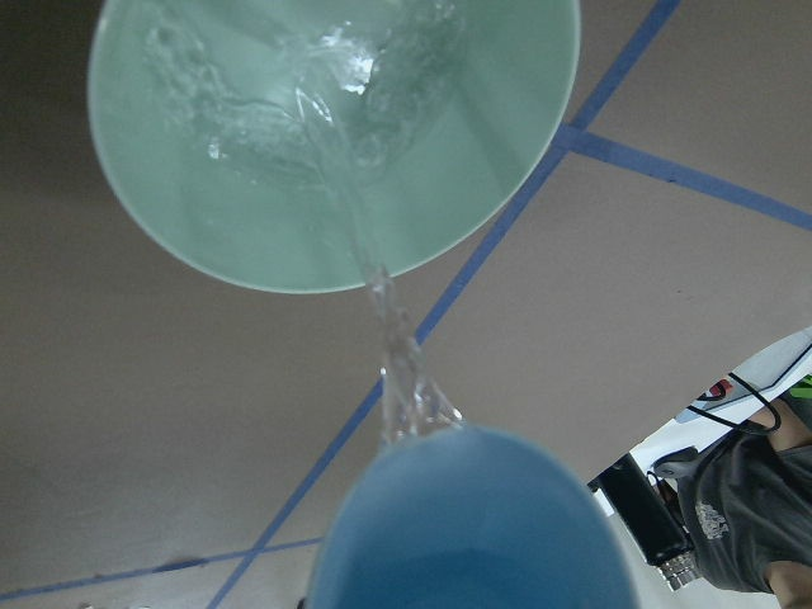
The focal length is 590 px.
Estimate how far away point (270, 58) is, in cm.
16.6
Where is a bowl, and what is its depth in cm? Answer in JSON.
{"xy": [189, 204], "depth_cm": 16.3}
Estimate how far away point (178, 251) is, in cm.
15.0
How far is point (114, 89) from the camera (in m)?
0.126
